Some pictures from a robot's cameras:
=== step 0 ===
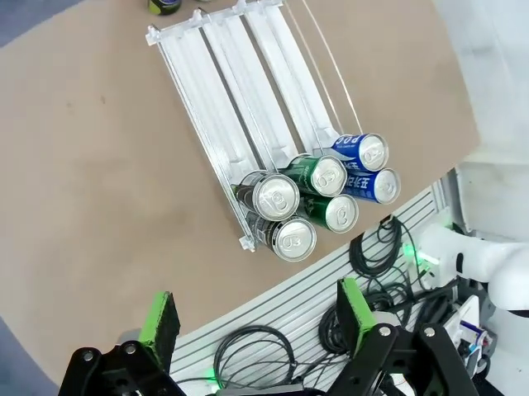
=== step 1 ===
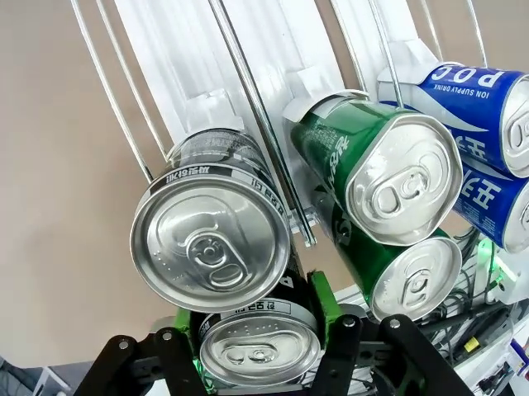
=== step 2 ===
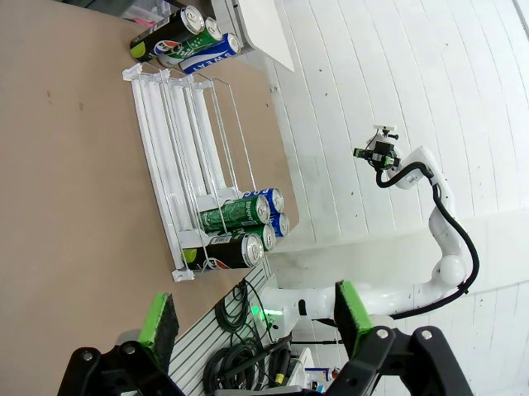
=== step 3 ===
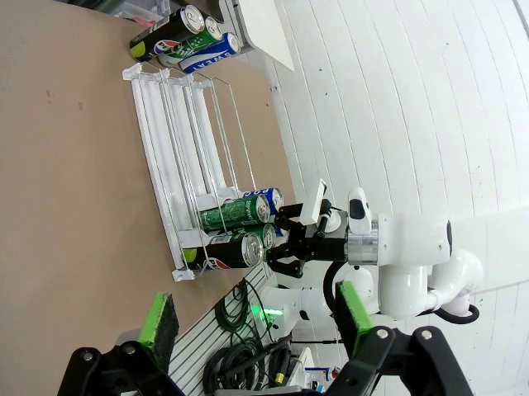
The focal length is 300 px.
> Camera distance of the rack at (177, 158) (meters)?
0.541 metres.
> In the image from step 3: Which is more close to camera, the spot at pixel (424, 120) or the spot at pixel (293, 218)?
Looks like the spot at pixel (293, 218).
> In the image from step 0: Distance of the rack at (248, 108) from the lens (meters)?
Maybe 0.456 metres.
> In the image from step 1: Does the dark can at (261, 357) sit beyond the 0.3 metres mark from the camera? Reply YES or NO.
NO
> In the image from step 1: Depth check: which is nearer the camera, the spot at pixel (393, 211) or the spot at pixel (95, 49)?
It's the spot at pixel (393, 211).
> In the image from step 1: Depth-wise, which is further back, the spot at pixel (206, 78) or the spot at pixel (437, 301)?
The spot at pixel (206, 78) is the farther one.
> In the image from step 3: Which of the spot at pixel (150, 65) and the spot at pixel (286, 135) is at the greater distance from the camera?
I think the spot at pixel (286, 135).
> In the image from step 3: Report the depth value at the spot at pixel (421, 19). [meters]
It's about 1.570 metres away.
